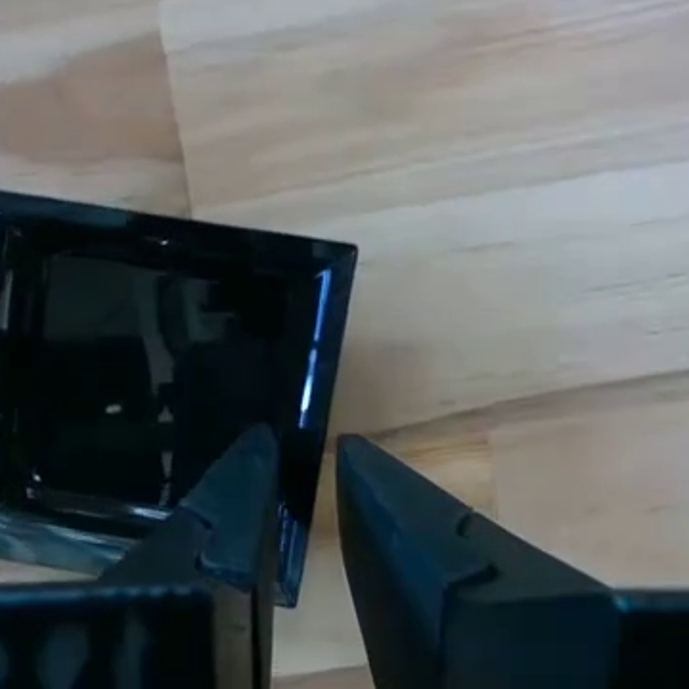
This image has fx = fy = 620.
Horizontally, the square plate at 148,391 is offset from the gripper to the left.
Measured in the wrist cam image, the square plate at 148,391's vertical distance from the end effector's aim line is 0.008m up.
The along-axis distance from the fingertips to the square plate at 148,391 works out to 0.011m.
